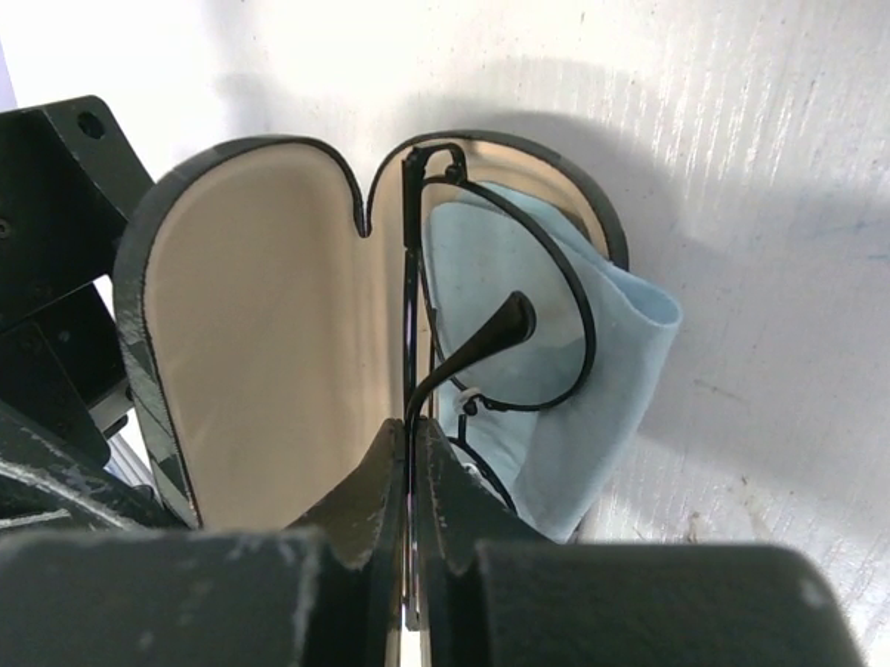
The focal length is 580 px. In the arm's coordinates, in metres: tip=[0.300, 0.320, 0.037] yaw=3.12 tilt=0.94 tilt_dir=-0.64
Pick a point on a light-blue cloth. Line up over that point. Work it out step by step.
Light-blue cloth: at (553, 457)
Where the gripper would land: (485, 399)
Error right in the image ≈ 0.040 m
Error up in the image ≈ 0.008 m (measured in the arm's xy plane; from this camera angle, the point appears below the landing spot)
Image right, in the arm's axes = (cos(yaw), sin(yaw)) = (cos(3.12), sin(3.12)) = (-1.000, 0.022)
Image up, in the arm's axes = (-sin(yaw), cos(yaw)) = (-0.022, -1.000)
Move = error right × image right + error up × image up = 0.040 × (-1.000, 0.022) + 0.008 × (-0.022, -1.000) = (-0.040, -0.007) m
New position = tip + move = (0.300, 0.320) + (-0.040, -0.007) = (0.260, 0.313) m
Length of the move = √((-0.040)² + (-0.007)²) = 0.041 m
Lined up before moving (within 0.02 m)? 0.041 ≥ 0.02, so no
